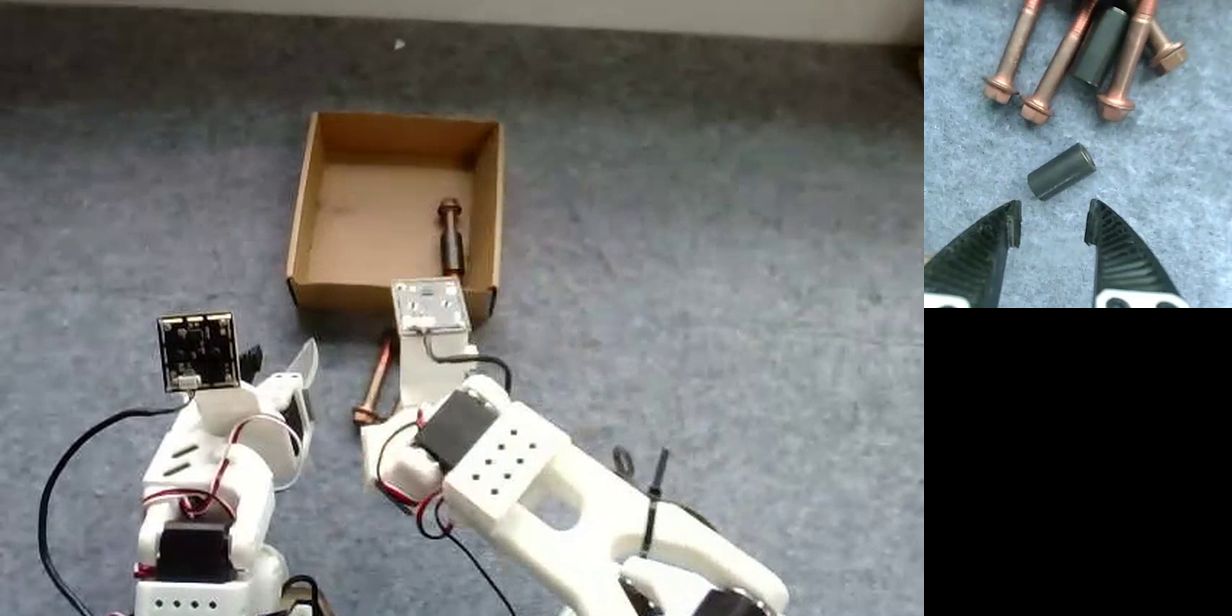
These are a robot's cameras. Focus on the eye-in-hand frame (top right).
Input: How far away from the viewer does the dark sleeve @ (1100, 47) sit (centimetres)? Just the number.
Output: 13.2
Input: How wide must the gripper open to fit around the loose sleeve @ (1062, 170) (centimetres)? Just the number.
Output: 1.7
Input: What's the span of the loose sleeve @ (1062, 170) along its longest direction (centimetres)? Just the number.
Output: 3.6
